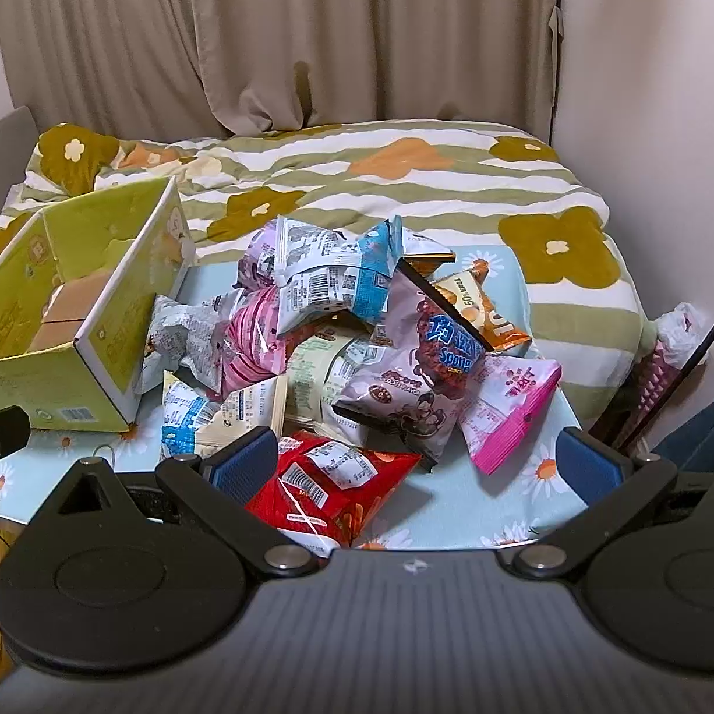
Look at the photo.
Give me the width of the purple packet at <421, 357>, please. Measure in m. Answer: roughly 0.082 m
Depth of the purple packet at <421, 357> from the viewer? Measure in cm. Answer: roughly 29.8 cm
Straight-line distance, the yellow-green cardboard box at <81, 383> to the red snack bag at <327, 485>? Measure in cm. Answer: roughly 23.7 cm
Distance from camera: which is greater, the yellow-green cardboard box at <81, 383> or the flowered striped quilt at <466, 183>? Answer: the flowered striped quilt
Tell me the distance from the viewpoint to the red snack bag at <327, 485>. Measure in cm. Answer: roughly 26.2 cm
